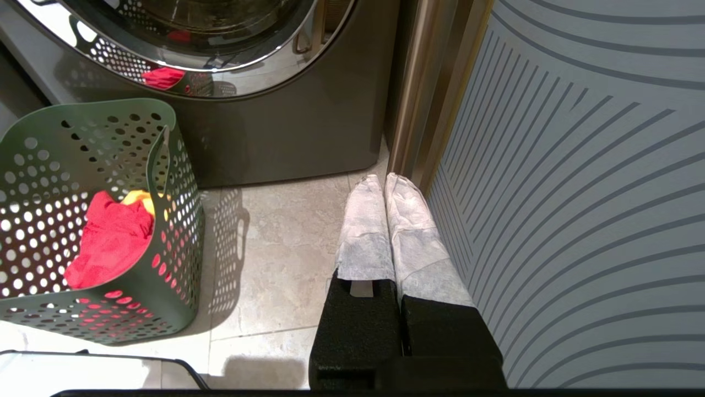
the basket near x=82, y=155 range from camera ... 70.0 centimetres
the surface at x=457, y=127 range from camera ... 35.7 centimetres
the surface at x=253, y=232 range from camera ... 83.7 centimetres
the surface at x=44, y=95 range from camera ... 69.6 centimetres
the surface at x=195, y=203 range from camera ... 72.9 centimetres
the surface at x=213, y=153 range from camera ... 79.7 centimetres
